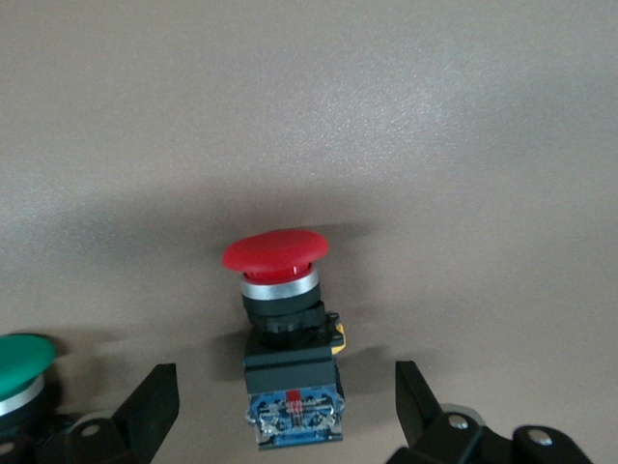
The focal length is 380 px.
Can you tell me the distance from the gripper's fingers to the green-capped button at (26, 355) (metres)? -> 0.106 m
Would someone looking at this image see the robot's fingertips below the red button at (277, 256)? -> yes
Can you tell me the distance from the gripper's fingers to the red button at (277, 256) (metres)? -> 0.058 m
